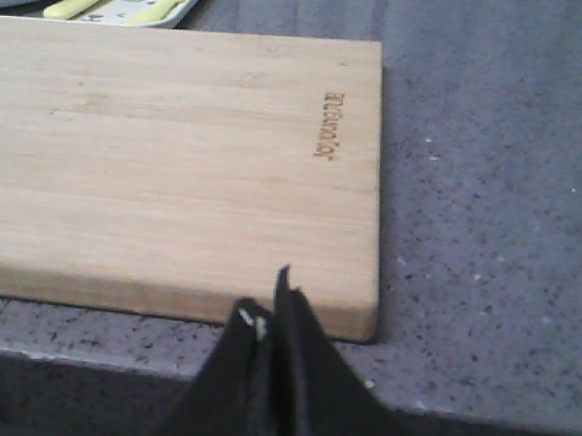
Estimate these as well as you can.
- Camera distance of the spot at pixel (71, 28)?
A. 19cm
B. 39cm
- B. 39cm
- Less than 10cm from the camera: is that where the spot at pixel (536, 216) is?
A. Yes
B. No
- B. No
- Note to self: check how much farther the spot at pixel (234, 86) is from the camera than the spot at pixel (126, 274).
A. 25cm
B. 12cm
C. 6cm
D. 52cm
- B. 12cm
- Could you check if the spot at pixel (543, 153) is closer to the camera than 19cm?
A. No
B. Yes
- A. No
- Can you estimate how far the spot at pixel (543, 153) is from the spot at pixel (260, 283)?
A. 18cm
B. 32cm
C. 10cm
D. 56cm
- A. 18cm
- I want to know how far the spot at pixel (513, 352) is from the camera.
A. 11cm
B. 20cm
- B. 20cm
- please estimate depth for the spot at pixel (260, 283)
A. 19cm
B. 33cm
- A. 19cm
